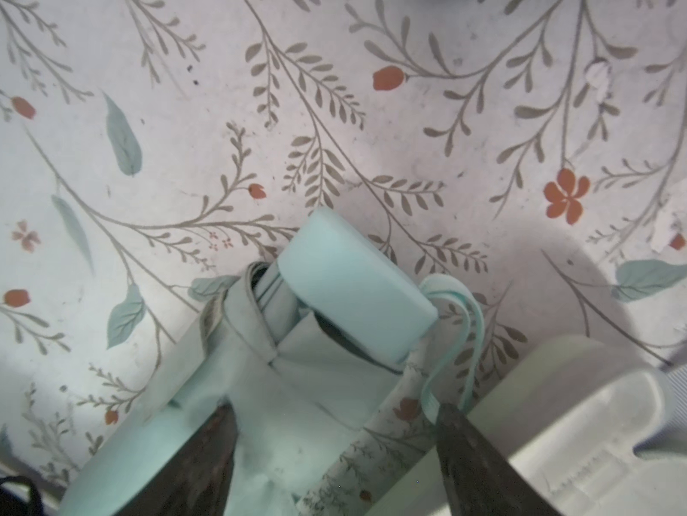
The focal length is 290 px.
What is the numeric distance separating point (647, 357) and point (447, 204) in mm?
104

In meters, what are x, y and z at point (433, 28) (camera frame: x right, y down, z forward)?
(0.029, -0.070, 0.093)

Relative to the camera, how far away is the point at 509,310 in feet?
0.37

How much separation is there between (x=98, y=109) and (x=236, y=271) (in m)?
0.07

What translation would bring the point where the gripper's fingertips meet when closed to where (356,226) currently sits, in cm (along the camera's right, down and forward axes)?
(0.4, -6.0, 1.2)

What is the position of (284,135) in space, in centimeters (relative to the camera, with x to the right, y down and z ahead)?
(-2.1, -4.0, 10.1)

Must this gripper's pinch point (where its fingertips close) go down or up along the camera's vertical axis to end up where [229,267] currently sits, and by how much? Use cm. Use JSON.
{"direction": "up", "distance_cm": 4.6}

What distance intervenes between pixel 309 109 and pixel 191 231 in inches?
2.38

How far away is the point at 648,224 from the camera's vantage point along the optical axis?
10.6cm

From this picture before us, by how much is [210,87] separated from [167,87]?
0.01 metres

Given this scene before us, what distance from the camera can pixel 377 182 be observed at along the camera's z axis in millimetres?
104

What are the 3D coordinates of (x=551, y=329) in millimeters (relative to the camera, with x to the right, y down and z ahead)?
(83, 27, 115)

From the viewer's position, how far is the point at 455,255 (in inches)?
4.31

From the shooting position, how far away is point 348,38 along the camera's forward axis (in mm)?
94

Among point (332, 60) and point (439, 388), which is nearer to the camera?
point (332, 60)

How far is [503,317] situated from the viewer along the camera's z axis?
0.12m

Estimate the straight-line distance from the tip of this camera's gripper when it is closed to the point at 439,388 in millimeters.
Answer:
48

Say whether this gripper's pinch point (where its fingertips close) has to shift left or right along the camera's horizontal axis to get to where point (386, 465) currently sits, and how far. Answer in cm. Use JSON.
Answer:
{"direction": "right", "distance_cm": 1.9}

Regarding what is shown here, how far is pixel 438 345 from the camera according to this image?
4.63 inches

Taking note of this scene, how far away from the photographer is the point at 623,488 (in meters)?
0.13

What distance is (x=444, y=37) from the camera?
9.4 centimetres

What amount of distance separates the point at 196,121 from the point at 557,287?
14.5 centimetres

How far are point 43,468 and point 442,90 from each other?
0.750 feet

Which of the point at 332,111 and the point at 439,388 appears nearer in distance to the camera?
the point at 332,111

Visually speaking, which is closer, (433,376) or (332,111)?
(332,111)
